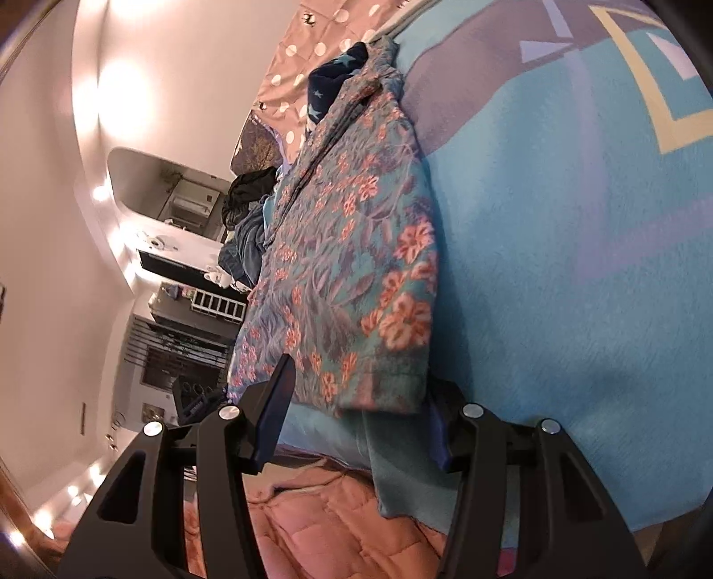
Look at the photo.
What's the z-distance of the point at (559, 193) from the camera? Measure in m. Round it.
0.07
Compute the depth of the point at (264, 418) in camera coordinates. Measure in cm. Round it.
8
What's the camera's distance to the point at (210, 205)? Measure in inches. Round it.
151
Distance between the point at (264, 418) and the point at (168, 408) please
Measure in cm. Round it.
595
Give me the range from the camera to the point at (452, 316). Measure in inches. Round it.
4
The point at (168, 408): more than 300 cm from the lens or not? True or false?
True
